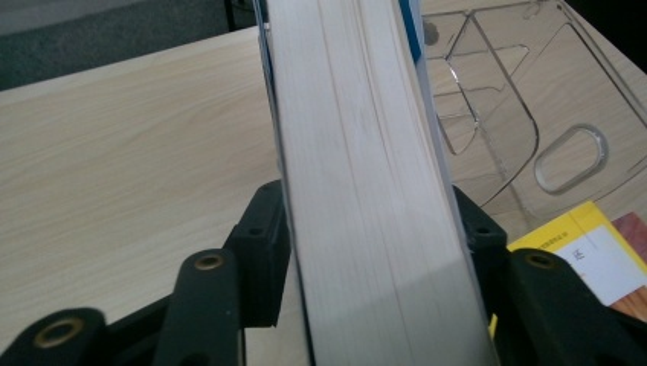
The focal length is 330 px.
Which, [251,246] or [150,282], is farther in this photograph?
[150,282]

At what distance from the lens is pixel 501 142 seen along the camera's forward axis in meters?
0.377

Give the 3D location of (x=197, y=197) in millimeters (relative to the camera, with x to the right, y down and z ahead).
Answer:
(-123, 14, 322)

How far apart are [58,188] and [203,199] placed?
136mm

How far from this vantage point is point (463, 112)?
391 mm

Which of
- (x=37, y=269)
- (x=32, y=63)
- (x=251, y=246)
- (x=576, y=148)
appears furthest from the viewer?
(x=32, y=63)

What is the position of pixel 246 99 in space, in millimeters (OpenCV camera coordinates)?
(-88, -94, 374)

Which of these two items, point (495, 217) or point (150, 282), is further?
point (495, 217)

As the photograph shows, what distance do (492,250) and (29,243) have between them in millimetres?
371

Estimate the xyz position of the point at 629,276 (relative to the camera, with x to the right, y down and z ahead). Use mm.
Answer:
(224, 68, 241)

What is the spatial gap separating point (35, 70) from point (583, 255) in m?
1.551

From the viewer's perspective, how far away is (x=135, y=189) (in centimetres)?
32.0

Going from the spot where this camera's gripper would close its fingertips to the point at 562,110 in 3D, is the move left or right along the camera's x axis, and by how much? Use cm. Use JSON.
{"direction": "right", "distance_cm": 28.4}

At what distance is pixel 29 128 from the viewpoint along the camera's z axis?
1.101 ft

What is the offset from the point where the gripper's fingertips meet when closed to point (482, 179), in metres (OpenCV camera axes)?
(0.162, -0.012, 0.242)

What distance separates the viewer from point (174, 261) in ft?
0.970

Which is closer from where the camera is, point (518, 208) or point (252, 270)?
point (252, 270)

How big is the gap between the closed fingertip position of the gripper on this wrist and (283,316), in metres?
0.204

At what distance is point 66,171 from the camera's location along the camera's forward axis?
1.052 feet

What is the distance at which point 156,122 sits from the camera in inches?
13.89

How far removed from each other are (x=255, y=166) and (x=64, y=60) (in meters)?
1.253

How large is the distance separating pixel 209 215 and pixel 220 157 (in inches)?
2.48

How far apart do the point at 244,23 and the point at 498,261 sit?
50.31 inches

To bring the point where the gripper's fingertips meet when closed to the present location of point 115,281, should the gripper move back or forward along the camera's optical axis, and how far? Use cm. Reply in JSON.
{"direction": "forward", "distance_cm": 17.1}

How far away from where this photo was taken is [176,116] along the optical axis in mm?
358

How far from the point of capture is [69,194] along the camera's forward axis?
31.1cm

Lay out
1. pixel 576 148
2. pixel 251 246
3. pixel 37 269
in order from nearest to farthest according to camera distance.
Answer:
pixel 251 246 < pixel 37 269 < pixel 576 148
